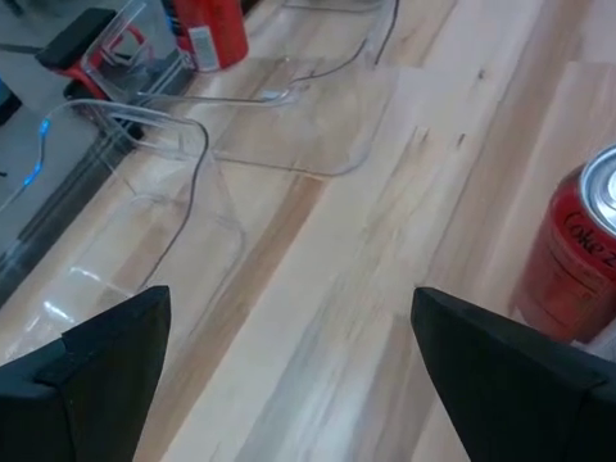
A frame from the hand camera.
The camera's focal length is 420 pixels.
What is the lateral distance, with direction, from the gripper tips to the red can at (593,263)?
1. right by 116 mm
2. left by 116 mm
1. right by 116 mm
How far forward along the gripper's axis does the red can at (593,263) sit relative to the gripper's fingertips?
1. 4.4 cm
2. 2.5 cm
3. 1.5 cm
1. 4.4 cm
